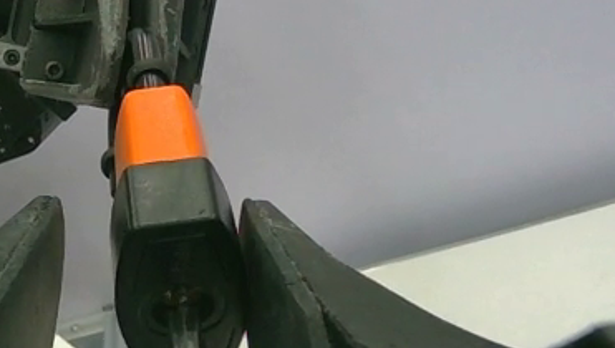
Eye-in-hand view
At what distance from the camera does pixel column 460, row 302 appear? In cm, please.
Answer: 82.1
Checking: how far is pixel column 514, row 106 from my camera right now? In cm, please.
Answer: 86.1
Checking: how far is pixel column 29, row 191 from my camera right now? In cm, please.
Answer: 78.7
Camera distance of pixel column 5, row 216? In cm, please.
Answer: 79.7
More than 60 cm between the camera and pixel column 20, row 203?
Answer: yes
